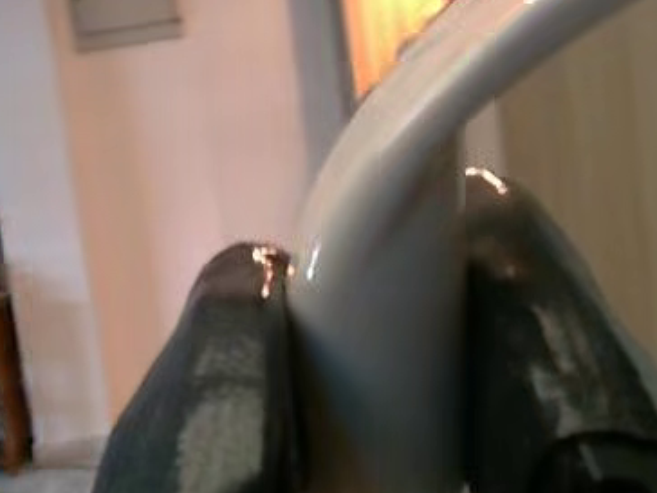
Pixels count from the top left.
The spot at 338,329 is less than 4.2 cm from camera, true?
No
Compute the depth of the spot at 405,174 in camera coordinates. Measure in cm. No need to be exact. Just the number.
7
How far is the spot at 403,365 from me, looking through this camera? Measure in cm. No need to be exact. Just the number.
7
Say the depth of the spot at 452,445. Measure in cm. No need to be exact. Just the number.
8
From where this photo was taken, how far away is the spot at 425,208? Measure in cm. No need to be exact. Just the number.
7
Checking: how far is the spot at 477,295 from my camera right now? Measure in cm. No need to be exact. Just the number.
8
the camera and the spot at 401,257 more than 20 cm apart?
No
If I drew a straight line from the spot at 452,445 to the spot at 401,257, how long would it be? Measure in cm. No need to be exact. Just the number.
2
